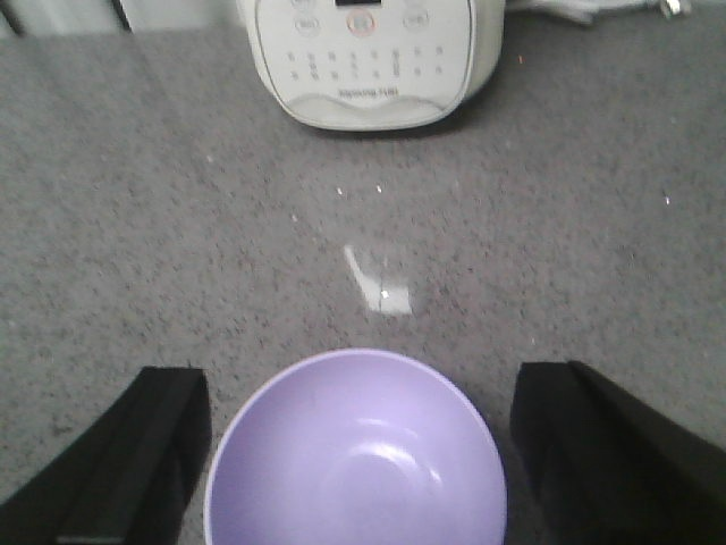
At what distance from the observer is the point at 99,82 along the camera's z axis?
20.75 inches

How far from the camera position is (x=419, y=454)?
0.288 meters

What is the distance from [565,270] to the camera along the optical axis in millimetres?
364

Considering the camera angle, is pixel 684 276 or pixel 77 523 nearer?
pixel 77 523

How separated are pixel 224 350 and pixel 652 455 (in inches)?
12.04

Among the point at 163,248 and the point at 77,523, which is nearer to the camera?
the point at 77,523

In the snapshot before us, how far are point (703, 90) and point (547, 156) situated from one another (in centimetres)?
14.0

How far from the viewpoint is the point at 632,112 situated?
43.5cm

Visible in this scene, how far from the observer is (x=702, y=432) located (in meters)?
0.302

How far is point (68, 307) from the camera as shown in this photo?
1.272 ft

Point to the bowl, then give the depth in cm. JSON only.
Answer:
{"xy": [354, 455], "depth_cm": 29.6}

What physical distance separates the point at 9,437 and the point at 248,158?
249 mm

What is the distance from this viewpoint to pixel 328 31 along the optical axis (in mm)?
389

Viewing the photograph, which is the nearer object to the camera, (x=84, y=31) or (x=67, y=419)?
(x=67, y=419)

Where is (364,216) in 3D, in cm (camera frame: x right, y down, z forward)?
(0.0, -2.7, 40.6)

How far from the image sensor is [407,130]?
452 millimetres

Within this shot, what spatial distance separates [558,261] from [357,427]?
0.559ft

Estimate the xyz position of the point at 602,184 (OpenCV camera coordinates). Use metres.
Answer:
(0.169, -0.049, 0.400)
